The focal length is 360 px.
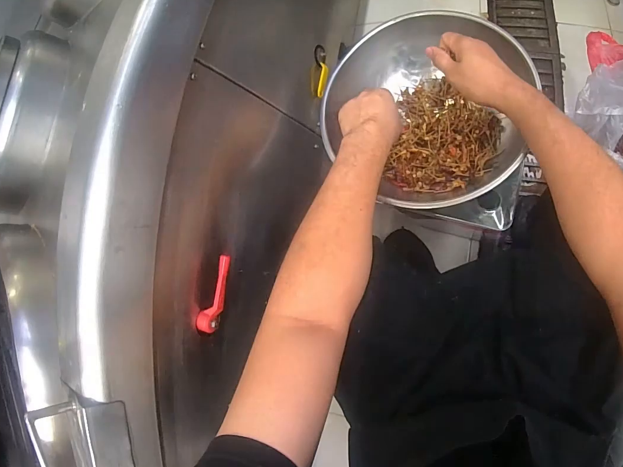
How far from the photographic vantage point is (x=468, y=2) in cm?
87.3

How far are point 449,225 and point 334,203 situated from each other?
527 mm

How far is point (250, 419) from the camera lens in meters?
0.267

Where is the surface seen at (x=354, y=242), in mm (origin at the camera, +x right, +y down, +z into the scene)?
(47, 10, 395)

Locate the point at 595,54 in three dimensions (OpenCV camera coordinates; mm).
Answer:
(435, -304, 396)

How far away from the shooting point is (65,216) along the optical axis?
0.285 m

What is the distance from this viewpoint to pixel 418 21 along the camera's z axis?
50.5 centimetres

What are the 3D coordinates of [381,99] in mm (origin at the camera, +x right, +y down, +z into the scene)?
(92, -189, 478)

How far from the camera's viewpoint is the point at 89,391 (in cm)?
26.7

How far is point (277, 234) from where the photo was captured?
527 millimetres

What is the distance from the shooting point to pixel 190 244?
389 millimetres

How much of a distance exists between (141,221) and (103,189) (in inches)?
1.89

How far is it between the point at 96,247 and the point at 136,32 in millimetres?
202

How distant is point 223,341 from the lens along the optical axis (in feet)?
1.462

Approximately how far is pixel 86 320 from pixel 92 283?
3.3 centimetres

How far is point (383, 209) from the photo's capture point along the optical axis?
91.3cm

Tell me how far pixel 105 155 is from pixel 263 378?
0.786ft

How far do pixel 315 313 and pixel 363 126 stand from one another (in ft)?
0.817

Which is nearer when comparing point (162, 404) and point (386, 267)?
point (162, 404)
